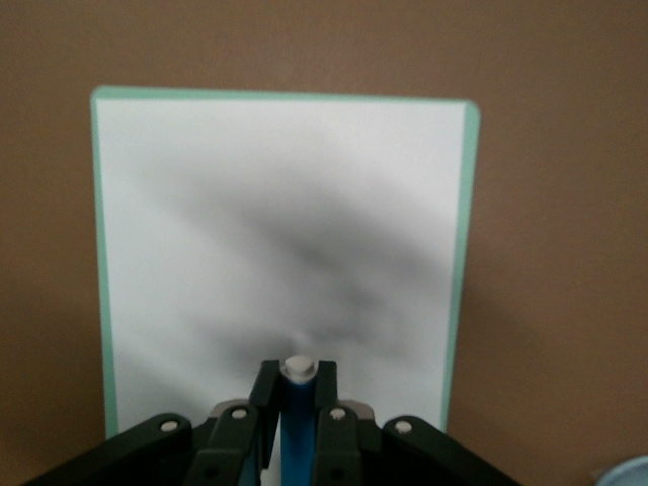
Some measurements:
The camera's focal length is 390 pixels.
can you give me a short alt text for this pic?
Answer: a black gripper holds a blue stick-like object with a pale tip over a white board with a green border on a brown surface.
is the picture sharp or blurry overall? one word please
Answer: blurry
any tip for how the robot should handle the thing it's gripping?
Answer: keep a steady, gentle grip on its sides so it doesn't slip or tilt.
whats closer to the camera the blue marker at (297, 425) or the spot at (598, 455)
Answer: the blue marker at (297, 425)
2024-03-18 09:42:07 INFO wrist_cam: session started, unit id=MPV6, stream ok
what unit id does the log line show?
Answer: the log line shows unit id MPV6.
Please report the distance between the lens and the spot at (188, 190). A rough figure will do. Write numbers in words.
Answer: twenty-three centimetres
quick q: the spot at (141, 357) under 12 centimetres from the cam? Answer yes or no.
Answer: no
